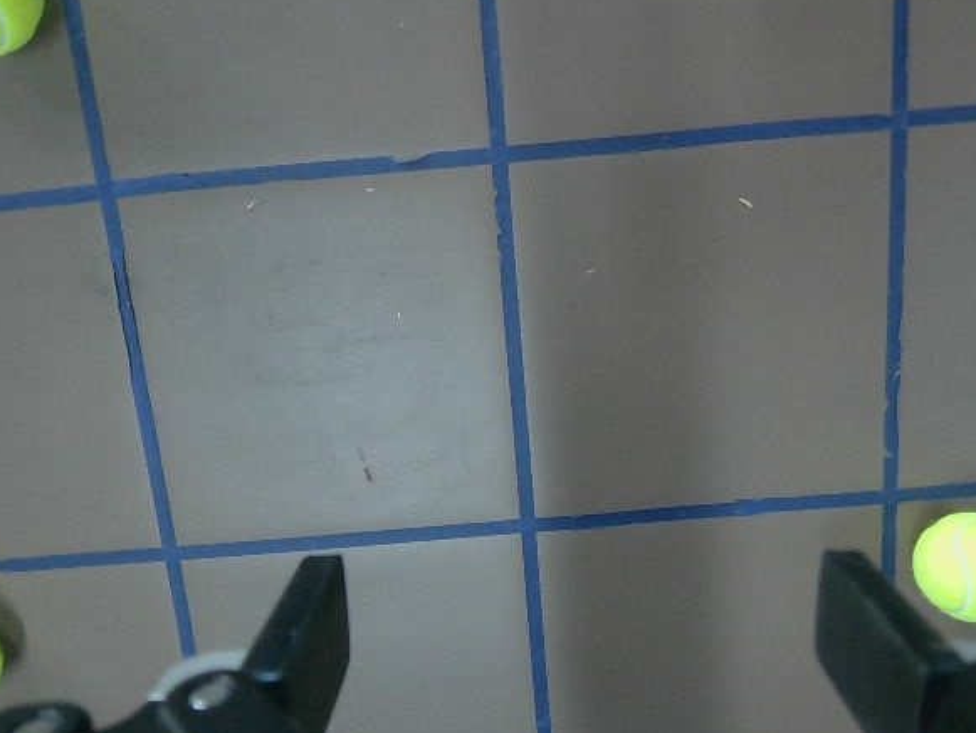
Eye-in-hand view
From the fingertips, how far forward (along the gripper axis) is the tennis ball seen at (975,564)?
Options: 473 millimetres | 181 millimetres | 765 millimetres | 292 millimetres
292 millimetres

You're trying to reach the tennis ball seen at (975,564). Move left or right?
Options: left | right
right

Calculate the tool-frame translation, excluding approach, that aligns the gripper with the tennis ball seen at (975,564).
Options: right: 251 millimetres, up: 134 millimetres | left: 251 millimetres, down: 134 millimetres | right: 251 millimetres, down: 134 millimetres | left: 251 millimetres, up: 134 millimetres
right: 251 millimetres, down: 134 millimetres

